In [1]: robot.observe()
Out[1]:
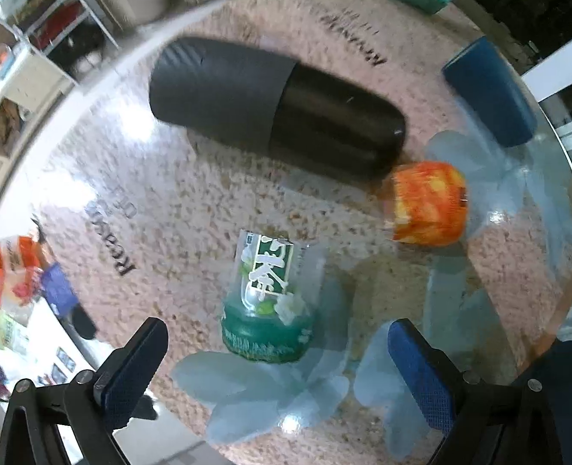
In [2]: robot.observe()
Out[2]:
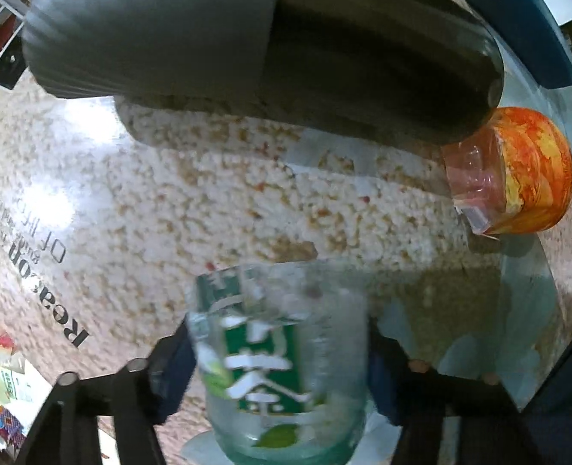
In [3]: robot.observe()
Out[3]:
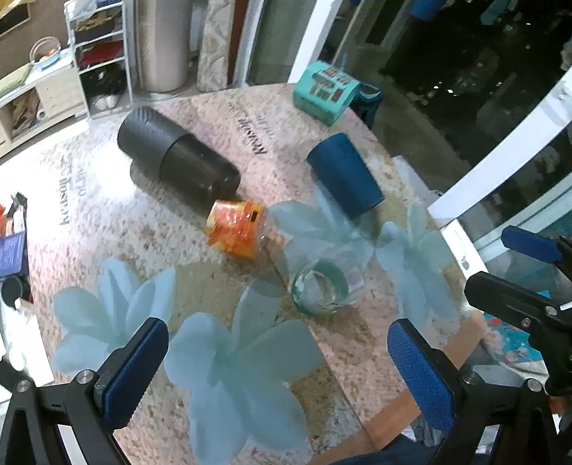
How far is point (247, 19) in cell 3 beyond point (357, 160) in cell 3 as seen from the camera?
about 0.830 m

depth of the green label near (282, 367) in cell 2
about 0.068 m

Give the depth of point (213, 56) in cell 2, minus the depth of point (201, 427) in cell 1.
-0.142 m

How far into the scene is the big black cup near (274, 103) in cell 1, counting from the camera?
about 0.146 m

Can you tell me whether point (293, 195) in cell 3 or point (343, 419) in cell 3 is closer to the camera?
point (343, 419) in cell 3

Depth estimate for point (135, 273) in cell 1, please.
about 0.209 m

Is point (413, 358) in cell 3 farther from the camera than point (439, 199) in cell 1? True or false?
false

